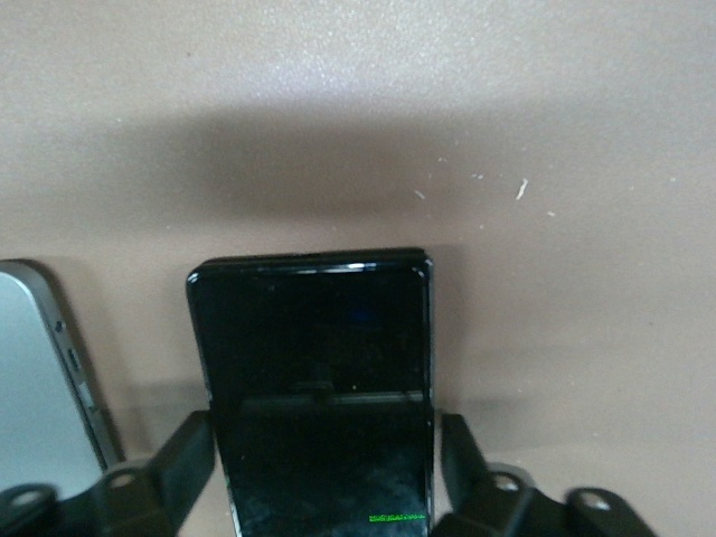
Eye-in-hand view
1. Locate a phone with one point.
(x=314, y=370)
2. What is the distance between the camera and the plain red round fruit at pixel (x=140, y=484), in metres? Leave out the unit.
not in frame
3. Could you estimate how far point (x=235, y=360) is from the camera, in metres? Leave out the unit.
0.128
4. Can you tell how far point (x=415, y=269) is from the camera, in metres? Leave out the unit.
0.118
